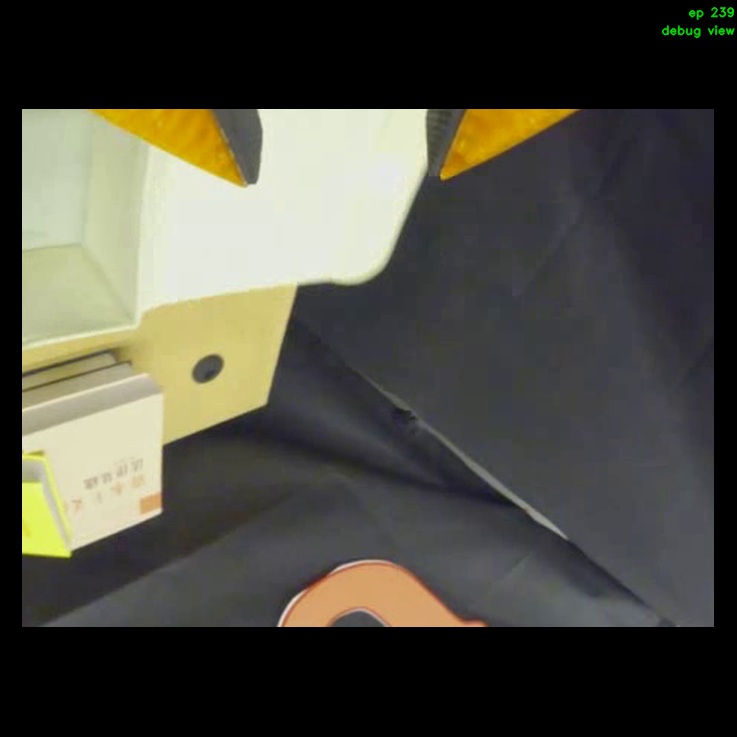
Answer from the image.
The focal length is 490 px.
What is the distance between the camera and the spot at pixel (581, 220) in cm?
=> The distance between the lens and the spot at pixel (581, 220) is 71.7 cm.
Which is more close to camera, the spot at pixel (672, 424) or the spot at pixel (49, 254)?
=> In the depth comparison of the spot at pixel (672, 424) and the spot at pixel (49, 254), the closer one is the spot at pixel (49, 254).
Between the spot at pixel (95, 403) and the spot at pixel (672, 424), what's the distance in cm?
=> The spot at pixel (672, 424) lies at a distance from the spot at pixel (95, 403) of about 82.5 cm.
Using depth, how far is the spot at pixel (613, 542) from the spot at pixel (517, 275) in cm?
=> Straight-line distance, the spot at pixel (613, 542) to the spot at pixel (517, 275): 60.0 cm.
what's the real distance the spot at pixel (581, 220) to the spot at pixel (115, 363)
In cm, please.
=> The distance from the spot at pixel (581, 220) to the spot at pixel (115, 363) is 72.9 cm.
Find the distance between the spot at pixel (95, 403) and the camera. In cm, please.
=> The distance from the camera to the spot at pixel (95, 403) is 45.0 cm.
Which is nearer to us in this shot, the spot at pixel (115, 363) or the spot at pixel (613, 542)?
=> Depth-wise, of the spot at pixel (115, 363) and the spot at pixel (613, 542), the nearer is the spot at pixel (115, 363).
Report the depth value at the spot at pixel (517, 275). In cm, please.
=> Measured from the camera, the spot at pixel (517, 275) is 80.5 cm away.
